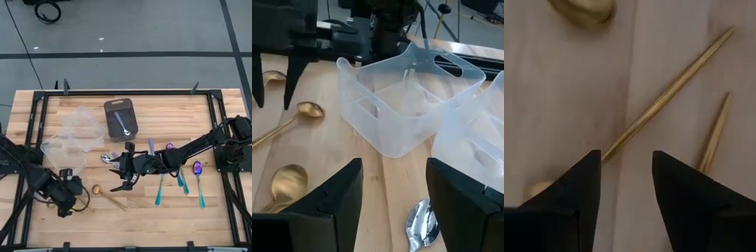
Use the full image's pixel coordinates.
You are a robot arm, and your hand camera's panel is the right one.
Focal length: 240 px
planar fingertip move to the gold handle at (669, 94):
right by 1.1 inches, then up by 0.8 inches
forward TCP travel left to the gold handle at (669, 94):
2.0 inches
